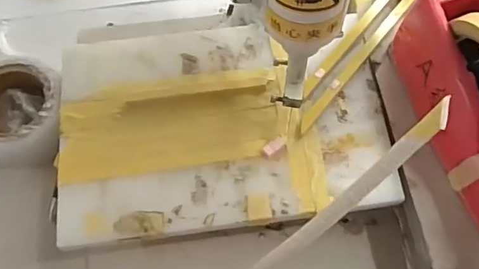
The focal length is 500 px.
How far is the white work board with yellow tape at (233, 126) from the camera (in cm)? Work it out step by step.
Endpoints: (58, 172), (387, 132)
Physical size ≈ 31.0 cm
Apparent size = sqrt((387 - 58)^2 + (172 - 132)^2) = 331 px
Distance from the camera = focal length * physical size / apparent size = 500 * 31.0 / 331 = 46.8 cm
